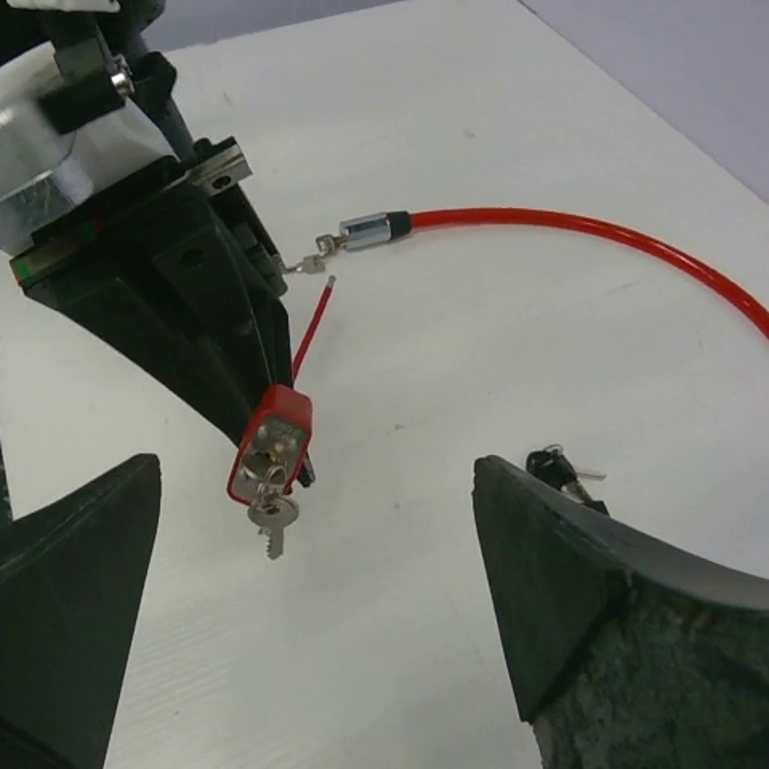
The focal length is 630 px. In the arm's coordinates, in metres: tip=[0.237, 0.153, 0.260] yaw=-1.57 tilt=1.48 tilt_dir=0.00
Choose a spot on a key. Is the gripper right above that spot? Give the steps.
Key: pixel (279, 511)
Where the gripper would land: (318, 676)
Error right in the image: about -0.012 m
Error up in the image: about 0.010 m
Image right, in the arm's axes = (cos(yaw), sin(yaw)) = (cos(-1.57), sin(-1.57)) = (0.001, -1.000)
Image up, in the arm's axes = (-sin(yaw), cos(yaw)) = (1.000, 0.001)
Move = error right * image right + error up * image up = -0.012 * (0.001, -1.000) + 0.010 * (1.000, 0.001) = (0.010, 0.012) m
Goal = tip + move = (0.237, 0.153) + (0.010, 0.012) = (0.247, 0.165) m
Distance to move = sqrt(0.010^2 + 0.012^2) = 0.016 m
Lined up (within 0.02 m)? 0.016 < 0.02, so yes
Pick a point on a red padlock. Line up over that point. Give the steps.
Red padlock: pixel (276, 439)
Where the gripper would land: (318, 676)
Error right in the image: about -0.012 m
Error up in the image: about 0.027 m
Image right, in the arm's axes = (cos(yaw), sin(yaw)) = (cos(-1.57), sin(-1.57)) = (0.001, -1.000)
Image up, in the arm's axes = (-sin(yaw), cos(yaw)) = (1.000, 0.001)
Move = error right * image right + error up * image up = -0.012 * (0.001, -1.000) + 0.027 * (1.000, 0.001) = (0.027, 0.012) m
Goal = tip + move = (0.237, 0.153) + (0.027, 0.012) = (0.264, 0.165) m
Distance to move = sqrt(0.027^2 + 0.012^2) = 0.030 m
Lined up before the move (within 0.02 m)? 0.030 >= 0.02, so no
